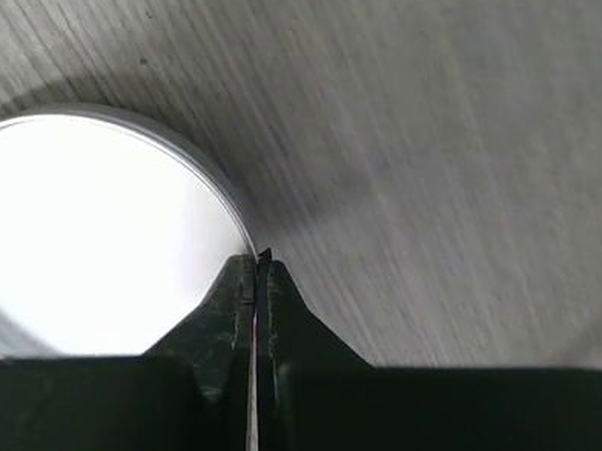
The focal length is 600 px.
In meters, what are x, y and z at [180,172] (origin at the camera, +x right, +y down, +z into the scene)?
(-0.030, -0.013, 0.146)

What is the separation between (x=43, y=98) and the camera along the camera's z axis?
0.141 meters

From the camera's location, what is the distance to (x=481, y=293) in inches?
7.55

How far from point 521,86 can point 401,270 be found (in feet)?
0.203

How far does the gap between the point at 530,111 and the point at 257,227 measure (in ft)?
0.264

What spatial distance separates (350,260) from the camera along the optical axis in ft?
0.583

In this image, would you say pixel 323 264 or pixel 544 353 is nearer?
pixel 323 264

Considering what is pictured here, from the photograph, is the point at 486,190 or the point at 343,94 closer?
the point at 343,94

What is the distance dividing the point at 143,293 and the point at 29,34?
73mm

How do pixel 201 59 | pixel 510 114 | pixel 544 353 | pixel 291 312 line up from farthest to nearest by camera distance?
pixel 544 353 → pixel 510 114 → pixel 201 59 → pixel 291 312

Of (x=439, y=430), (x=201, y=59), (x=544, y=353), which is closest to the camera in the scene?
(x=439, y=430)

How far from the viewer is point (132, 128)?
140mm

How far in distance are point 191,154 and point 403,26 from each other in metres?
0.060

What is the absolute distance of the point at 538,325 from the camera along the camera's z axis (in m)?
0.203

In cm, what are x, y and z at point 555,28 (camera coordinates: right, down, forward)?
(6.4, -5.0, 15.3)

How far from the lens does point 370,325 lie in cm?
19.1

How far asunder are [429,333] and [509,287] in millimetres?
29

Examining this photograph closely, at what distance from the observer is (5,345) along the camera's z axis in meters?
0.167

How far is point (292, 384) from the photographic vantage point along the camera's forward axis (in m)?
0.038

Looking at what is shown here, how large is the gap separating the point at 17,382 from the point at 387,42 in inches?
5.14

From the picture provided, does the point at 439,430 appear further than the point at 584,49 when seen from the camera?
No

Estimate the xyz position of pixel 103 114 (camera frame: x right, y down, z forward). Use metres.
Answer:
(-0.047, -0.026, 0.139)

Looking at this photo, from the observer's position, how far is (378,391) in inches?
1.46
